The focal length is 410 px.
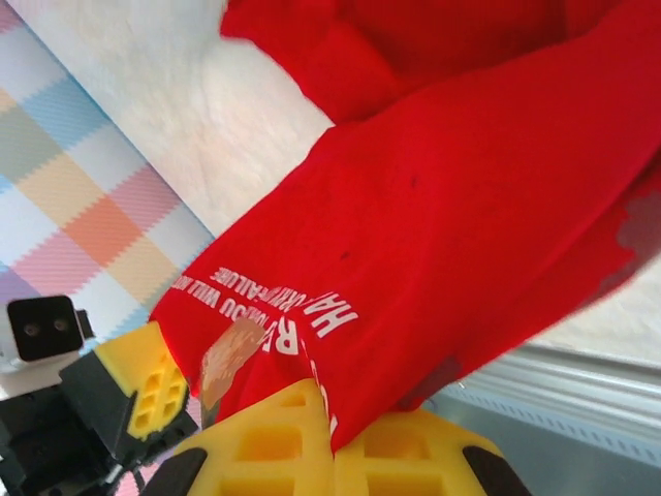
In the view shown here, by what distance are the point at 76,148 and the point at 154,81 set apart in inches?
11.57

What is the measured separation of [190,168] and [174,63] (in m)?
0.18

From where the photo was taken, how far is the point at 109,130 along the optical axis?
0.68 meters

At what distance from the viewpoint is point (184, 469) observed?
58mm

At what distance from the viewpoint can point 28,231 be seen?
60.7 centimetres

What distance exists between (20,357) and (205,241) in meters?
0.53

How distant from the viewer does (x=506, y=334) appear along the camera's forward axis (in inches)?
3.47

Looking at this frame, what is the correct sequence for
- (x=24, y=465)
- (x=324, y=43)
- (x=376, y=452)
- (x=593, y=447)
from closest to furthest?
(x=376, y=452) < (x=24, y=465) < (x=324, y=43) < (x=593, y=447)

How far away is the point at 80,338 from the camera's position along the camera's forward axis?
272 mm

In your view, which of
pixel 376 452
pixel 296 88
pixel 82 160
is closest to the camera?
pixel 376 452

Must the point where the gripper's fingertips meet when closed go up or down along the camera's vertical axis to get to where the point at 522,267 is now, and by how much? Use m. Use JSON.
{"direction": "up", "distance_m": 0.031}

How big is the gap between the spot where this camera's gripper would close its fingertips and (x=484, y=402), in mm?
486

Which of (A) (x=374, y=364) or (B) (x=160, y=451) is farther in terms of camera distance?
(B) (x=160, y=451)

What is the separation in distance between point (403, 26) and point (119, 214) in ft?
2.02

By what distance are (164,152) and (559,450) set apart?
0.64 metres

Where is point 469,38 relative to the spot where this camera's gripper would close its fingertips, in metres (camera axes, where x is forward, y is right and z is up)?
(0.097, 0.066, 0.134)

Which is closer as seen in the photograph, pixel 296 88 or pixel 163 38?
pixel 296 88

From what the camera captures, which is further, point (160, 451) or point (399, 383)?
point (160, 451)

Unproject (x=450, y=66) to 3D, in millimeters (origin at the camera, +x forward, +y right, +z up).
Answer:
(203, 63, 92)

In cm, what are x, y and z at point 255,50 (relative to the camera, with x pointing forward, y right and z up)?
(31.2, -5.4, 15.4)

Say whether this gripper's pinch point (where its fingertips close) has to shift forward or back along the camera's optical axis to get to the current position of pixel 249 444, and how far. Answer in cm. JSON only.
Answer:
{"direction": "back", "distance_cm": 2.4}

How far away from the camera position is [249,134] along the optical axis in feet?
1.33

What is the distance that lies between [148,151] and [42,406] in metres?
0.47

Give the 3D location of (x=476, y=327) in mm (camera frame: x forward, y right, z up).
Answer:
(84, 31, -16)

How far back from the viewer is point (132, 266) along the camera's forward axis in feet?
2.26

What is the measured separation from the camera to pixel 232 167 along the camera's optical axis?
47.8 cm

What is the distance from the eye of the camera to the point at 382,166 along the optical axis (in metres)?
0.16
